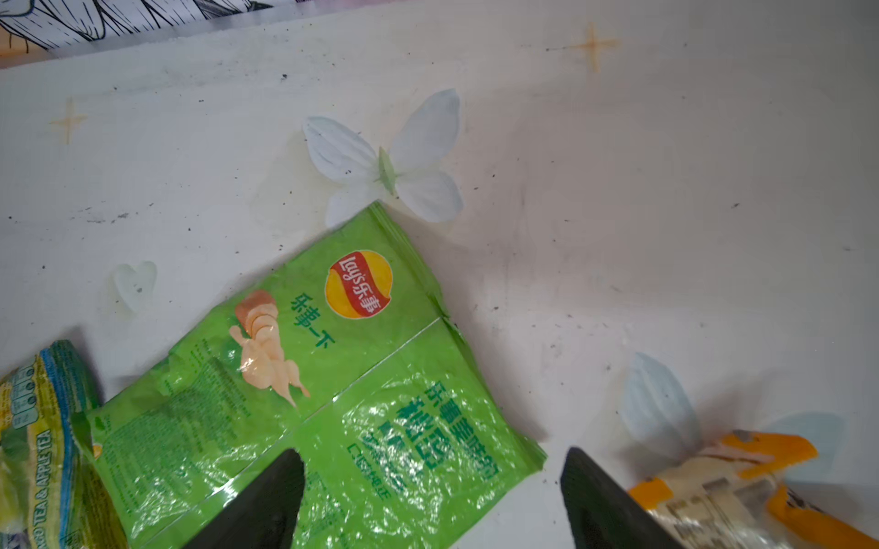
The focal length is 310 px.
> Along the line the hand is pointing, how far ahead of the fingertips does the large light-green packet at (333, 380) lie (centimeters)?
6.9 centimeters.
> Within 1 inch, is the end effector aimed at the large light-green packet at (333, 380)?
No.
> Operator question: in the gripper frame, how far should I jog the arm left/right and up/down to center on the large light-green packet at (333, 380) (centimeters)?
5.1 centimeters left, then 2.9 centimeters down.
